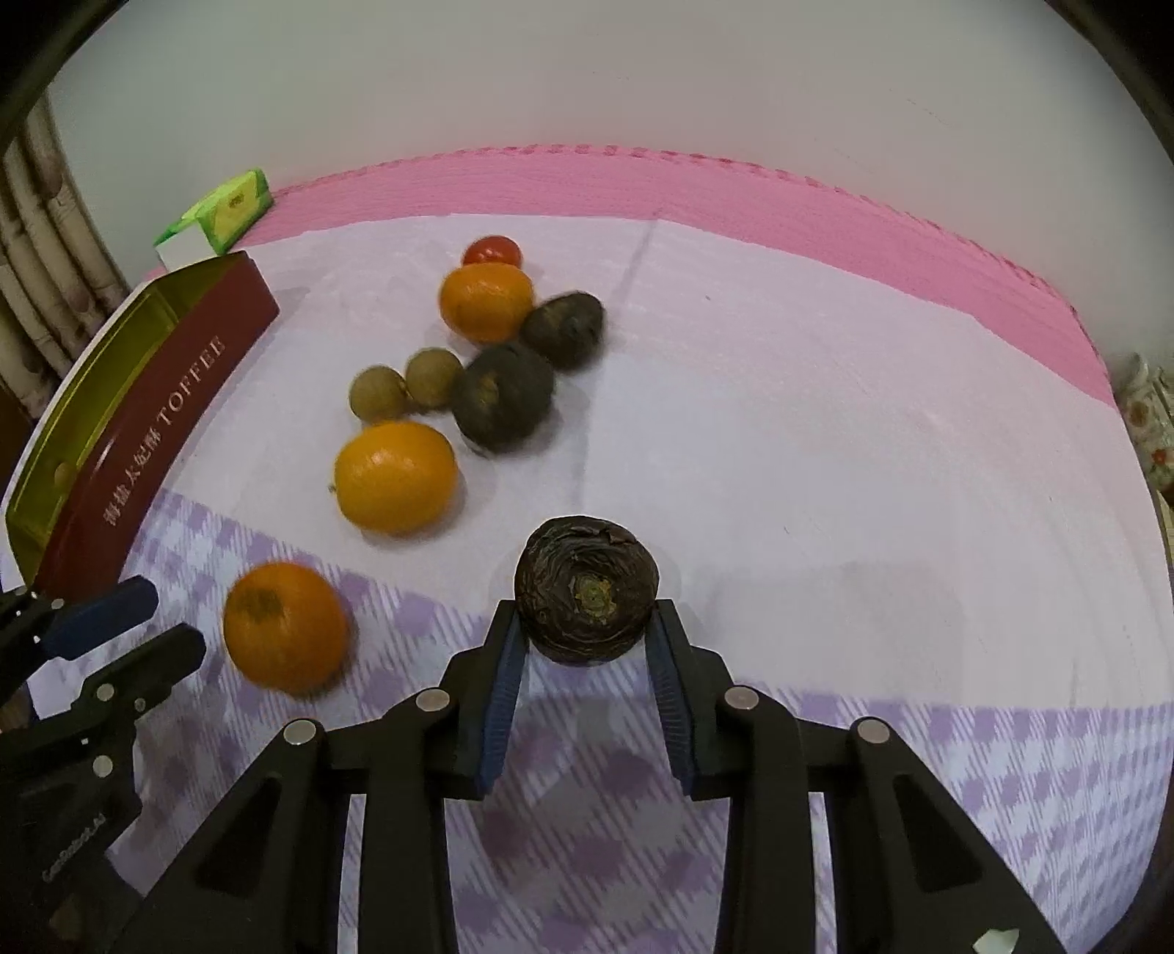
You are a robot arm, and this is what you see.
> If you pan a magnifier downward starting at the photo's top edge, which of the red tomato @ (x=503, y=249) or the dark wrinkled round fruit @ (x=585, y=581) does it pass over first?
the red tomato
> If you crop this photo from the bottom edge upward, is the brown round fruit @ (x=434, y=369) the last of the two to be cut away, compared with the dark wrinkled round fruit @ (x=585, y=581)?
yes
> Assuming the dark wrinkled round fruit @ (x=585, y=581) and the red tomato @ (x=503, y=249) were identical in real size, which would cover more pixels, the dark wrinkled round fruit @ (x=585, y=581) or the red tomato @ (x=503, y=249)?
the dark wrinkled round fruit
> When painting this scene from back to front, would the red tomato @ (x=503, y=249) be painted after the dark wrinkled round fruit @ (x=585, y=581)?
no
